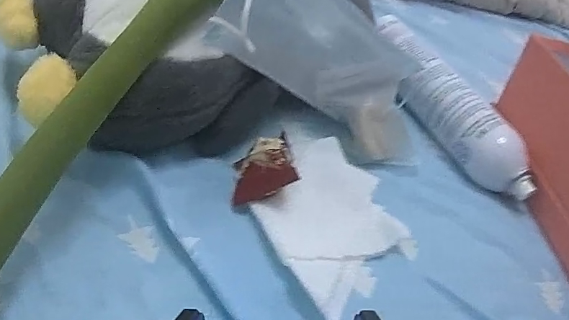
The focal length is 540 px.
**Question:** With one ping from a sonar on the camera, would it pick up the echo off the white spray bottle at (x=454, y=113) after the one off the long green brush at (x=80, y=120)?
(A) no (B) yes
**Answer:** (B) yes

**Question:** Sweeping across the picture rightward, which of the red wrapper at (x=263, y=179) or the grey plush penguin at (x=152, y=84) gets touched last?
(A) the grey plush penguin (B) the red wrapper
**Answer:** (B) the red wrapper

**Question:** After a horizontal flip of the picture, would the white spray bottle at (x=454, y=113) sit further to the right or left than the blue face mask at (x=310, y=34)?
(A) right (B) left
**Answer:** (B) left

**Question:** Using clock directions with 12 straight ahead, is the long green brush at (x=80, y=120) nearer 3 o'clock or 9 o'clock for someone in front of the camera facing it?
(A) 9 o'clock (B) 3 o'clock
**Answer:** (B) 3 o'clock

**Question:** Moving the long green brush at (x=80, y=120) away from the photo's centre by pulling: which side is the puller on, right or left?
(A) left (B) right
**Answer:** (A) left

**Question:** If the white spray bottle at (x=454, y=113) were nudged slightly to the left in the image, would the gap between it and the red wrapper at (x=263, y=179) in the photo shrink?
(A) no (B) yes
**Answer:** (B) yes

